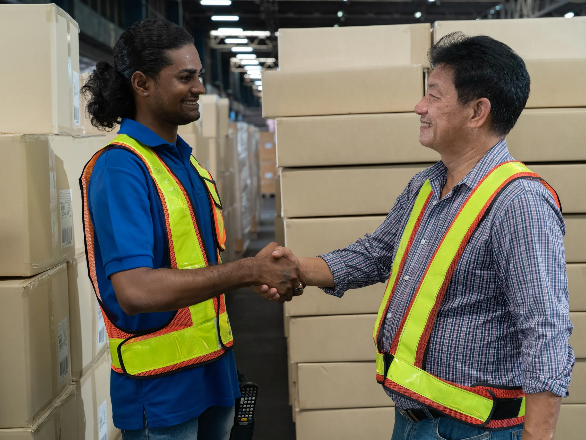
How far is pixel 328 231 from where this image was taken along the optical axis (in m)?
2.68

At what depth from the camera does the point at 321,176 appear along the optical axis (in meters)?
2.65

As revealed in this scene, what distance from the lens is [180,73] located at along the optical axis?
5.49 feet

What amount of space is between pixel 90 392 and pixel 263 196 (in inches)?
735

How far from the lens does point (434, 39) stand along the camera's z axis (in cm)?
277

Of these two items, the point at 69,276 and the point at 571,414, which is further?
the point at 571,414

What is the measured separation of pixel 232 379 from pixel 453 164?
0.93 meters

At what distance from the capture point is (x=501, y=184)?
1385 millimetres

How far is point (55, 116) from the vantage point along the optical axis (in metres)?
1.92

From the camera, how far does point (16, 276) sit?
1.79 meters

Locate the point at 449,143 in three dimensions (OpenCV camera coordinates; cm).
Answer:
(43, -21, 156)

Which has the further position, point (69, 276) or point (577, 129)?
point (577, 129)

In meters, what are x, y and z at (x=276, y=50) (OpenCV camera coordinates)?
(-0.66, -6.67, 22.19)

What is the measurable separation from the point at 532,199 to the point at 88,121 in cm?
260

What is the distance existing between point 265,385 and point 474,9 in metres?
15.7

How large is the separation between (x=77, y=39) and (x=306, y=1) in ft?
53.6

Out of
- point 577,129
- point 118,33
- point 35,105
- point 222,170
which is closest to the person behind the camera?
point 35,105

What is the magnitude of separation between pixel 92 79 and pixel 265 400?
3.01 metres

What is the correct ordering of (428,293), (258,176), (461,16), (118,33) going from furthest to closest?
1. (461,16)
2. (258,176)
3. (118,33)
4. (428,293)

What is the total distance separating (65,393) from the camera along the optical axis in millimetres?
2027

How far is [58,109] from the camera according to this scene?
1.94 meters

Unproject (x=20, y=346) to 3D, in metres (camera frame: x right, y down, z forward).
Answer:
(-0.83, 0.38, 1.71)
